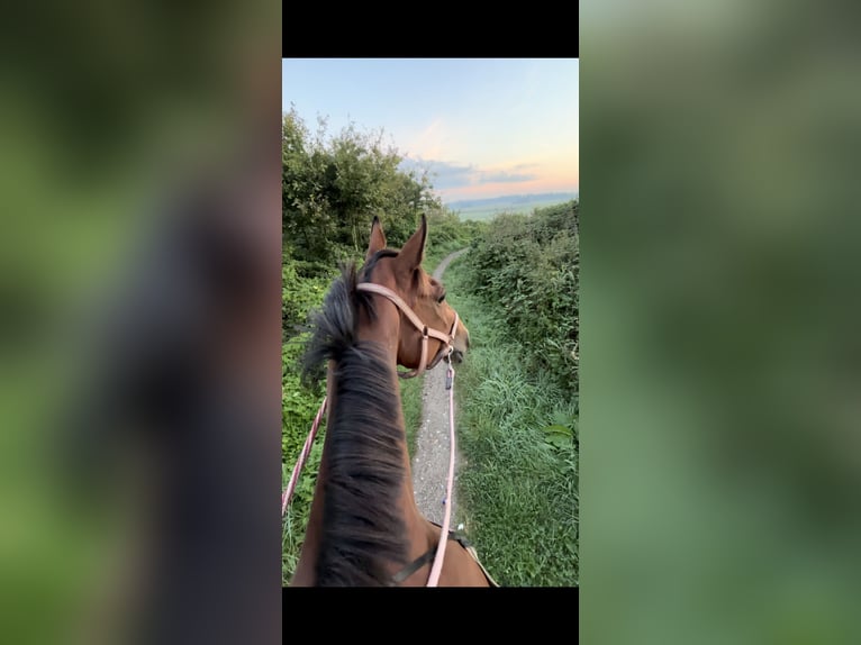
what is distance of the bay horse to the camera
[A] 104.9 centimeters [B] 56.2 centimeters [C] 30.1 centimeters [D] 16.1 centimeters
A
